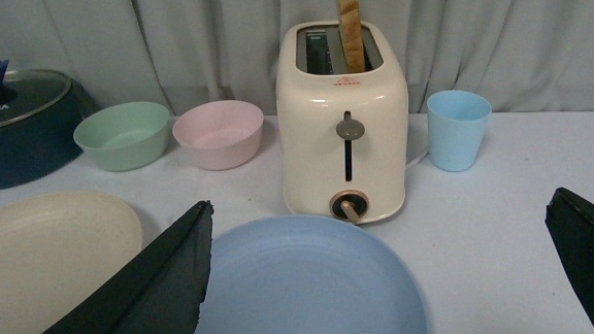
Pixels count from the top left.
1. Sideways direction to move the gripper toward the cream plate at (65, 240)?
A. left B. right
A.
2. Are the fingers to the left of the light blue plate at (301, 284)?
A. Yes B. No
B.
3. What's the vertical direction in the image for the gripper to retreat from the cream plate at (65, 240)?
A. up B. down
A.
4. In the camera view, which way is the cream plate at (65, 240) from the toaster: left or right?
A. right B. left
B.
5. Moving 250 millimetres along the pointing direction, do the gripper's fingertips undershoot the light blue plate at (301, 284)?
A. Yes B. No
B.
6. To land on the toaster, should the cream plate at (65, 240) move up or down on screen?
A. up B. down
A.
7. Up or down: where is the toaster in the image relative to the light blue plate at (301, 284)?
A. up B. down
A.
